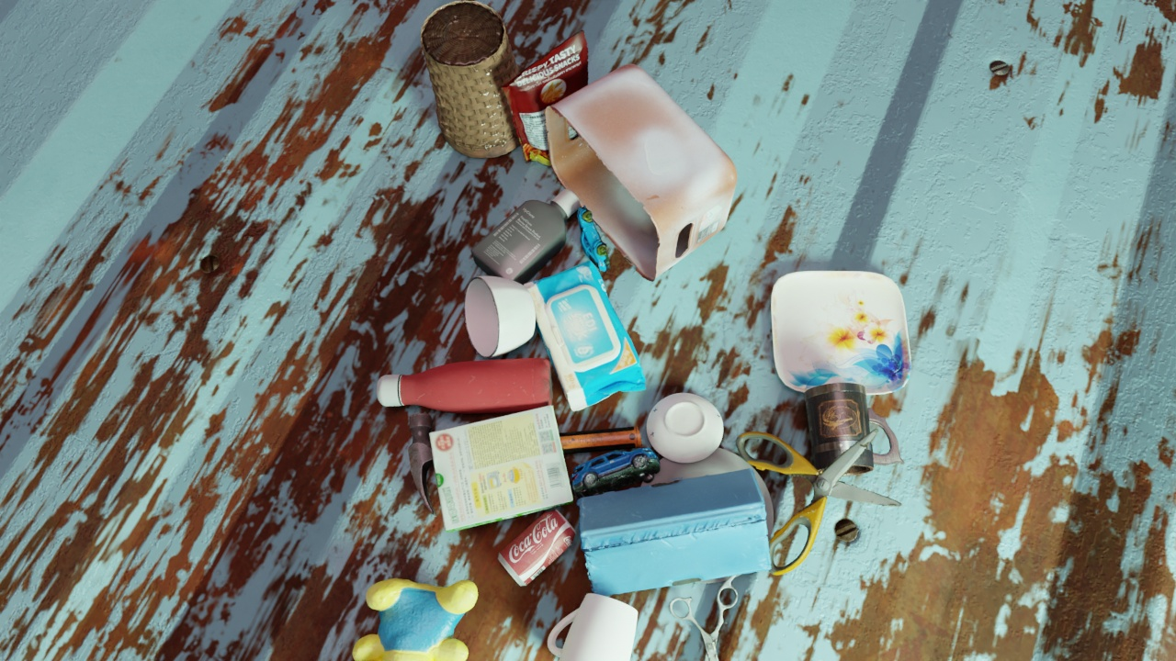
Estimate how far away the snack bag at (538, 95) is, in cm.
123.8
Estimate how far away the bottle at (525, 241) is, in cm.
125.2
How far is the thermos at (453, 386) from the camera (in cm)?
115.4
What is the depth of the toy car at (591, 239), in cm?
124.5
